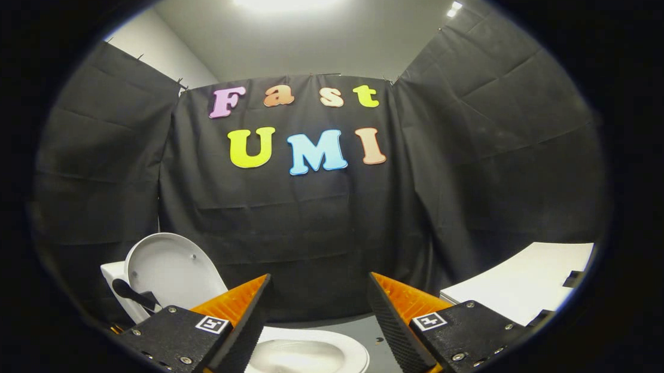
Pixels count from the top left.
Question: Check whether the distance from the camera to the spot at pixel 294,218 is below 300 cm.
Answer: Yep

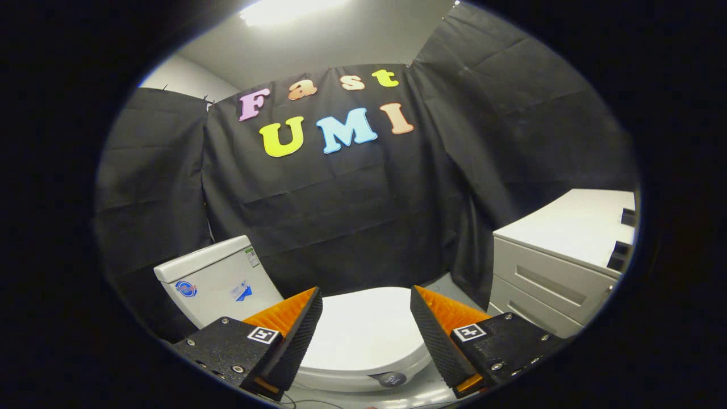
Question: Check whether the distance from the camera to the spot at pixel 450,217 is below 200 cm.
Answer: Yep

